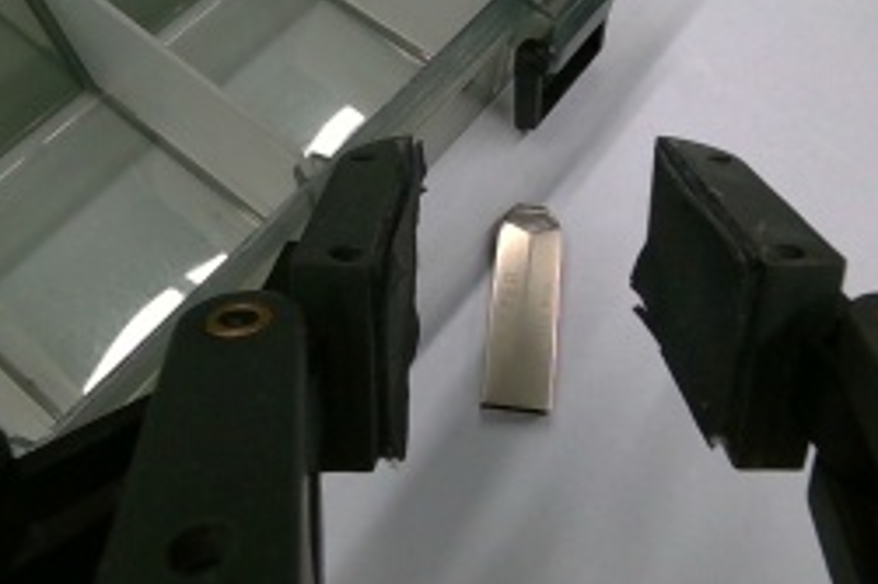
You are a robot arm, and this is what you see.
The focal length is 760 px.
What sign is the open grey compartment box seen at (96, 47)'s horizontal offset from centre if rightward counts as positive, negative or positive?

negative

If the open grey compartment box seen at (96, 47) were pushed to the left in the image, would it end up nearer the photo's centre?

no

